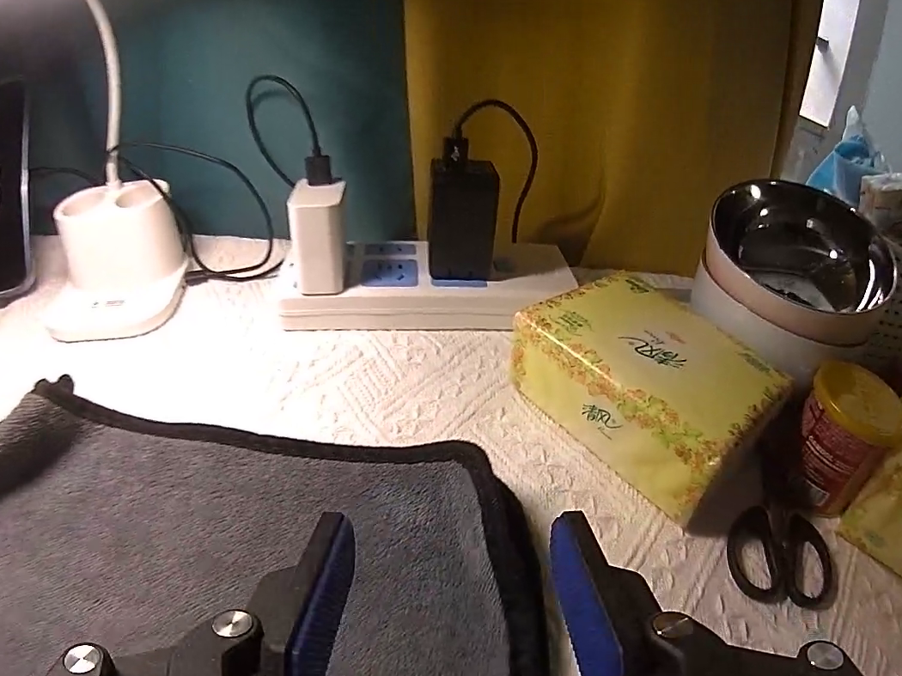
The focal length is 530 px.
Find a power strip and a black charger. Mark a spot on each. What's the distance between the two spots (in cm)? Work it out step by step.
Power strip: at (408, 296), depth ≈ 30.5 cm
Black charger: at (464, 223), depth ≈ 29.2 cm
Difference in the image plane ≈ 5.2 cm
Depth difference = 30.5 - 29.2 = 1.3 cm
Straight-line distance = √(difference in the image plane² + depth difference²) = √(5.2² + 1.3²) = 5.4 cm
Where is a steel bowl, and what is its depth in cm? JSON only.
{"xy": [795, 253], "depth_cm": 25.4}
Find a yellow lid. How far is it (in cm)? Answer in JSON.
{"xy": [860, 398], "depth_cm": 20.1}
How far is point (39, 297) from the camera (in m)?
0.32
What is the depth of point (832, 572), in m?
0.19
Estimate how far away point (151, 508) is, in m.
0.20
